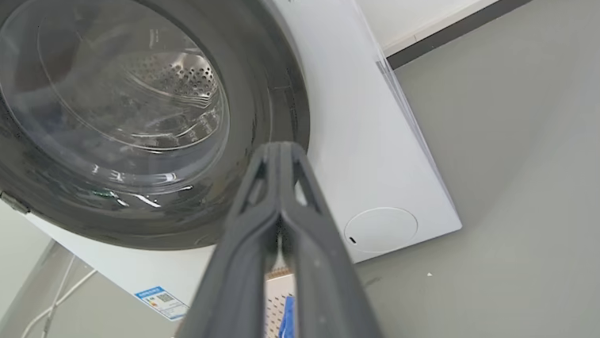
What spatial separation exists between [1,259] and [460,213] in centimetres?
136.7

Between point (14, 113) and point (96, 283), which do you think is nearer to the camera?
point (14, 113)

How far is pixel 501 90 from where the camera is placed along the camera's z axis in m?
0.837

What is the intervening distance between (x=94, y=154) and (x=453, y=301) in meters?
0.578

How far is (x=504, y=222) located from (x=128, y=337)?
841 millimetres

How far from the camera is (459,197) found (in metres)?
0.716

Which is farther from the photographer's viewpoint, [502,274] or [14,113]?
[502,274]

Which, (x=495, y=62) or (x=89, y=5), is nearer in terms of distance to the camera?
(x=89, y=5)

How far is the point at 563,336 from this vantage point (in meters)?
0.509

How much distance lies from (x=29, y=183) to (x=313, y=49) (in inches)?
17.55

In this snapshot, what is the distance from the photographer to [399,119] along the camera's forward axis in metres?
0.498

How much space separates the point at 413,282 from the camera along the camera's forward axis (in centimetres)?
65.9

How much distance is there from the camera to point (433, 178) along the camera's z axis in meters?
0.570

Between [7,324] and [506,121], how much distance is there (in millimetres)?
1509

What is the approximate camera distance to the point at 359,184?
1.874ft

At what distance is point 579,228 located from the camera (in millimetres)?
582

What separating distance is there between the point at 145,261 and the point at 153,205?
0.167 meters

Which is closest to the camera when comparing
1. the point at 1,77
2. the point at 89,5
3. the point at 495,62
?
the point at 89,5

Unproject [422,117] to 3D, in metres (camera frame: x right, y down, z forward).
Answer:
(0.277, -0.118, 0.905)

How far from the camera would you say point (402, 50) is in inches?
41.38

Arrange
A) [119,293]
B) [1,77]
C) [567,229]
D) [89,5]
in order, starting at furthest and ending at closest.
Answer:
1. [119,293]
2. [567,229]
3. [1,77]
4. [89,5]

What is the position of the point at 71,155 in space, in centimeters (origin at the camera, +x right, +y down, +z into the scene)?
(-34.3, -2.0, 56.3)

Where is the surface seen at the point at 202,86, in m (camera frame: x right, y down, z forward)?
(-0.132, -0.110, 0.512)
